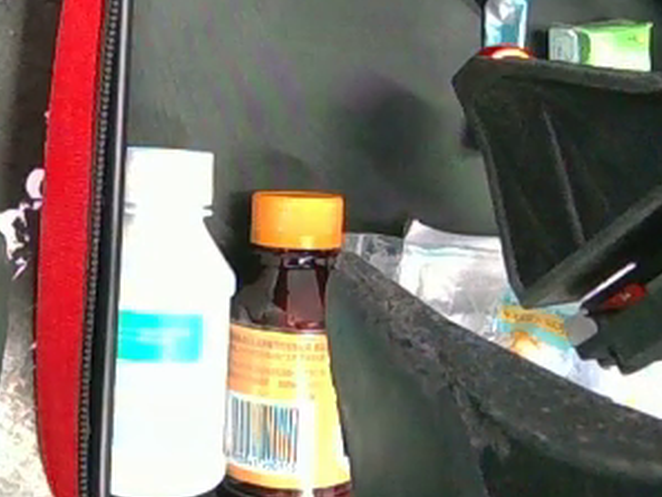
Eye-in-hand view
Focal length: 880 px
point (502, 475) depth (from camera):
0.07 m.
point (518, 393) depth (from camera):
0.09 m.
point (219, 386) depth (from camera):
0.26 m.
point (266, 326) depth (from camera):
0.27 m.
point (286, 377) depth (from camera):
0.27 m.
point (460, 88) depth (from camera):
0.27 m.
